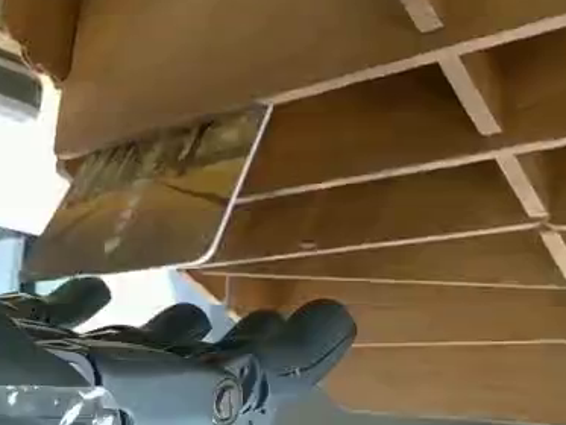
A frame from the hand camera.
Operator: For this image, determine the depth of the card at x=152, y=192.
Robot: 13.1 cm
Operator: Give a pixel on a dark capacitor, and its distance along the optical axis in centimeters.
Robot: dark capacitor not visible
